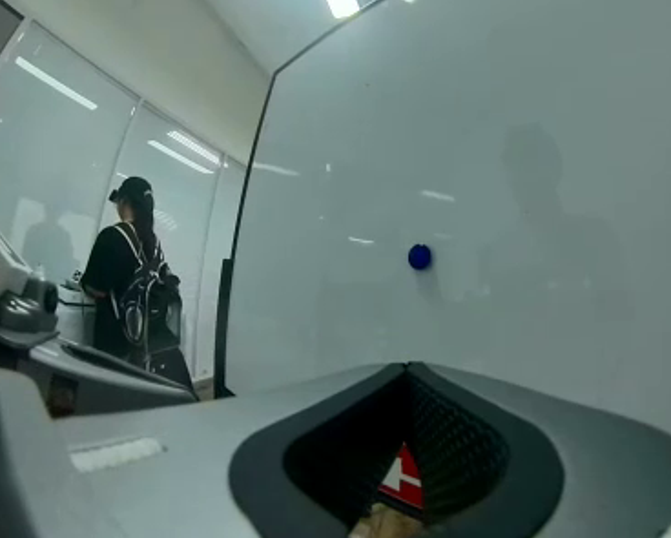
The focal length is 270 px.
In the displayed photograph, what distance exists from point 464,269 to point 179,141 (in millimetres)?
2946

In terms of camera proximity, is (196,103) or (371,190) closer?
(371,190)

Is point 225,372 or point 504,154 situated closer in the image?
point 504,154

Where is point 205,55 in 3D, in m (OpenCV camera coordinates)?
(-1.385, -1.972, 2.195)

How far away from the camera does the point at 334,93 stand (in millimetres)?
482

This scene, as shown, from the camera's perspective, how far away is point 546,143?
0.670ft

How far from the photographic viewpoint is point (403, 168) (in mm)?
339

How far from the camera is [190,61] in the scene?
2.117m

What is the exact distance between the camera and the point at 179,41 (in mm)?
1943

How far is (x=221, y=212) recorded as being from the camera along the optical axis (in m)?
3.038

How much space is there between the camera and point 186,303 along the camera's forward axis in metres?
2.879

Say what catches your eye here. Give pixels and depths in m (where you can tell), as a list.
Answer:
- board (586, 186): 0.177 m
- person (128, 278)

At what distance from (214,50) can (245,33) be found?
0.348 metres

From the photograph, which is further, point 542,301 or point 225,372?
point 225,372

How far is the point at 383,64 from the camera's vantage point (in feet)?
1.283

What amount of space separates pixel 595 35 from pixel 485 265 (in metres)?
0.302

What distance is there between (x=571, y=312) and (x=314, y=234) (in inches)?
15.05

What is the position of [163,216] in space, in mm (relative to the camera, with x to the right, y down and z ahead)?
(-1648, -449, 2505)
